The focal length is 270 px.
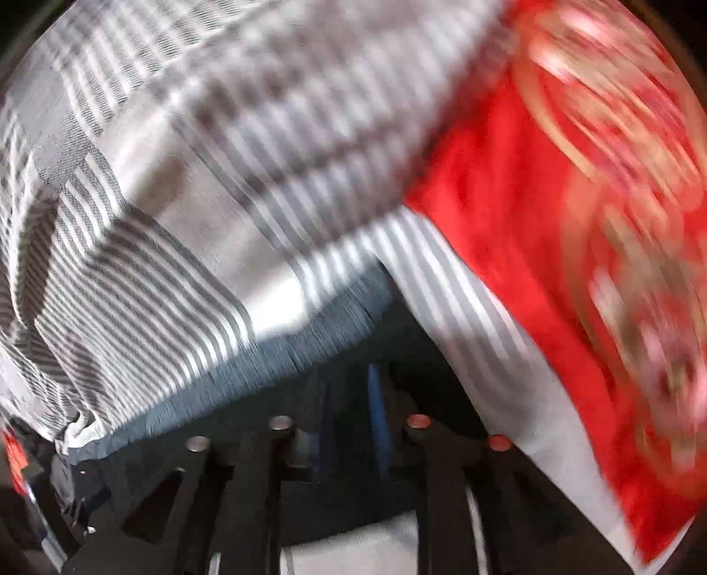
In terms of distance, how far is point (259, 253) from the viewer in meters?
0.222

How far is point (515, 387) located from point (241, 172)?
0.755 feet

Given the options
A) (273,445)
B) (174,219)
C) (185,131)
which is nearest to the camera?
(273,445)

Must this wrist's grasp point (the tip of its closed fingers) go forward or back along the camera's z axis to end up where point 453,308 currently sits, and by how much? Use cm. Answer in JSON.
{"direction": "forward", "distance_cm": 5.1}

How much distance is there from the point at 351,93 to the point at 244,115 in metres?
0.071

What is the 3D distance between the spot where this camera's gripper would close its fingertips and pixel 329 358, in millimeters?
58

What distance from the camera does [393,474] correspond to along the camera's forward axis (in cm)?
6.8

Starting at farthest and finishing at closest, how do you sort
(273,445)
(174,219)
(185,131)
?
(174,219), (185,131), (273,445)

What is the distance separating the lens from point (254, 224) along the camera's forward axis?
199 mm

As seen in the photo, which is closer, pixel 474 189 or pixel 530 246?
pixel 530 246

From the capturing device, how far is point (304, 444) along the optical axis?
0.250 ft

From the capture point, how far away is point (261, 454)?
0.067 metres

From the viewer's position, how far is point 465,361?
0.165 m

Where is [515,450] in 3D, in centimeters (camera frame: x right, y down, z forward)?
(5.0, 4.5, 6.2)

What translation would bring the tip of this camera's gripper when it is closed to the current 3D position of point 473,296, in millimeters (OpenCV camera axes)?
(87, -40, 49)

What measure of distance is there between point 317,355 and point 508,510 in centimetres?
16.0

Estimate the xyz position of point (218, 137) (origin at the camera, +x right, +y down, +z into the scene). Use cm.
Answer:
(-8.2, -10.4, 13.6)

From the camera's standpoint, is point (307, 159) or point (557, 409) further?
point (307, 159)

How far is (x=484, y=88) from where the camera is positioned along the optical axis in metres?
0.146

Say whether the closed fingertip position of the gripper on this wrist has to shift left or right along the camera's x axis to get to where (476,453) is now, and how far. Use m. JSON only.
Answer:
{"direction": "right", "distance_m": 0.037}

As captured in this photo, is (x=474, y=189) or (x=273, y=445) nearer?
(x=273, y=445)

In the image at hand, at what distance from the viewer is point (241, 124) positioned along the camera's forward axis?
0.135 m

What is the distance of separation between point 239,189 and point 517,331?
21.5cm

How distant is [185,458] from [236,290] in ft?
0.640

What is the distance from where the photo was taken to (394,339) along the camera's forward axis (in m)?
0.177

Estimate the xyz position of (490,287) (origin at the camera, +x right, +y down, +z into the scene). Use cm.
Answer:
(10.0, -1.0, 17.3)

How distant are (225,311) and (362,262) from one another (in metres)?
0.140
